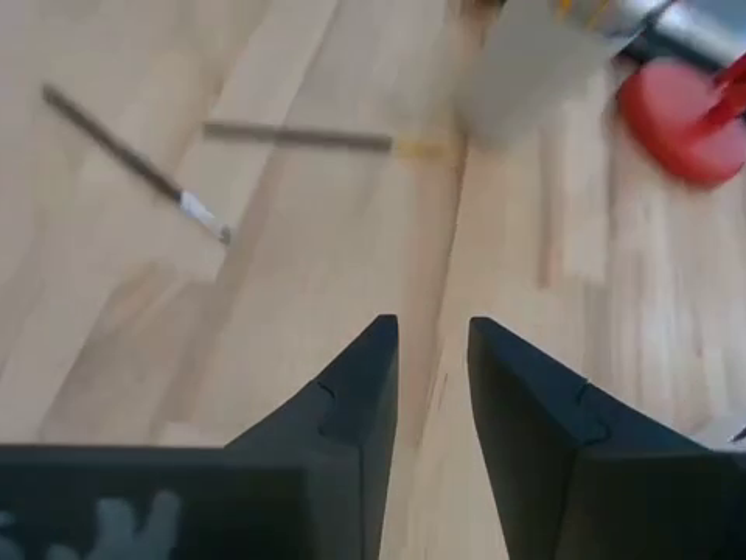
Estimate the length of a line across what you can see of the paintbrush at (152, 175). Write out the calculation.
Real size: about 14.0 cm
Edges: (43, 90), (230, 236)
Apparent size = sqrt((230 - 43)^2 + (236 - 90)^2) = 237 px
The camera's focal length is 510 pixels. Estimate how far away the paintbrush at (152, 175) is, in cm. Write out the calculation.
Distance from the camera = focal length * real size / apparent size = 510 * 14.0 / 237 = 30.1 cm
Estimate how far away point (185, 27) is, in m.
0.354
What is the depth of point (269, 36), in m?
0.378
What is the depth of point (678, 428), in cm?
36.3
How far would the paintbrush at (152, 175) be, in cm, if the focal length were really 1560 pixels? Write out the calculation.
Distance from the camera = focal length * real size / apparent size = 1560 * 14.0 / 237 = 92.2 cm
